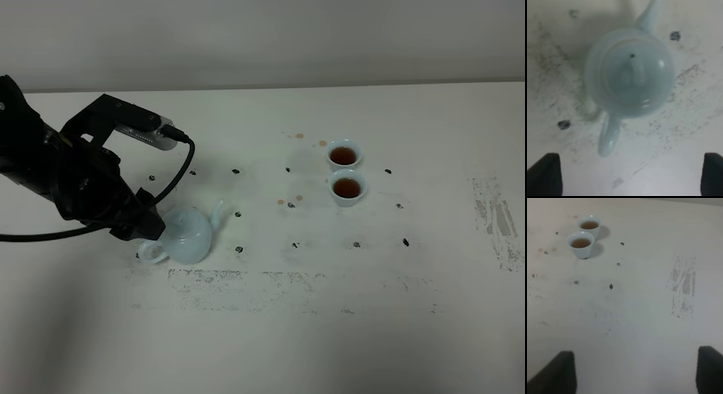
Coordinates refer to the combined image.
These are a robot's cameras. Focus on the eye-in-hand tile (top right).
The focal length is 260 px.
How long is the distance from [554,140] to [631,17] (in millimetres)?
140

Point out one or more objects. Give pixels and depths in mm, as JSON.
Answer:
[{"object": "teapot", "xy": [630, 74], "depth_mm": 181}]

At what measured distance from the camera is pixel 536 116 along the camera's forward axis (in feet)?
0.793

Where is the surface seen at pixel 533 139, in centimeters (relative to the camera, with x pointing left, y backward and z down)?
(8.6, -24.2, 3.9)

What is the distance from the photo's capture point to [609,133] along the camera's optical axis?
0.252 m

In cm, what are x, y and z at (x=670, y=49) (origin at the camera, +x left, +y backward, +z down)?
(-4.6, -25.9, -4.9)

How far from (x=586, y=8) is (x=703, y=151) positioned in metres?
0.184

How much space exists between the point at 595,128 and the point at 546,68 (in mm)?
73

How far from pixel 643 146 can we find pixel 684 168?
4.9 cm

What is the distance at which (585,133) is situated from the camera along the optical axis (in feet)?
0.815

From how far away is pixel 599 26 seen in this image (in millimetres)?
248

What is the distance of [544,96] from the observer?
0.795 feet

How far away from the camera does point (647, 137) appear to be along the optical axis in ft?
0.846

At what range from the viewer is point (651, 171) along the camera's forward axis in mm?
259

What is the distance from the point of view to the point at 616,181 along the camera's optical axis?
254 mm
